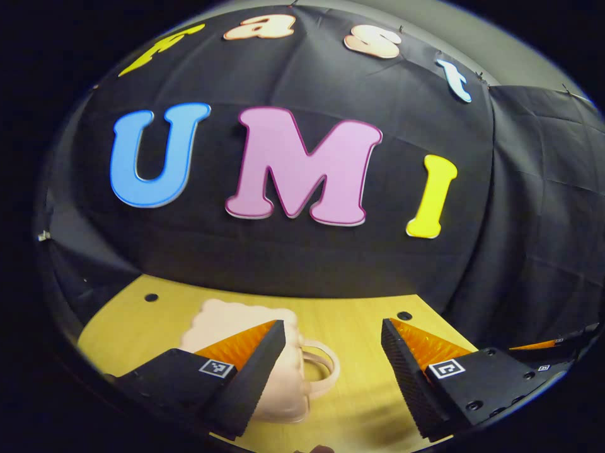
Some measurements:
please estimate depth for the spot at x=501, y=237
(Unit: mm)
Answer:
Approximately 517 mm
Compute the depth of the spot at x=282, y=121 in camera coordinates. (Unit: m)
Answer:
Approximately 0.412 m
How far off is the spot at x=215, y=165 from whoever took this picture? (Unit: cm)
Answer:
Approximately 42.9 cm
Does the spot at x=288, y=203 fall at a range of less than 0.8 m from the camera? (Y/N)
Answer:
Y
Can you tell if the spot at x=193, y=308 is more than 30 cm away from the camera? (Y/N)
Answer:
Y
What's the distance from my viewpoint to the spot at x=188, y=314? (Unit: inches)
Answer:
Approximately 19.5 in
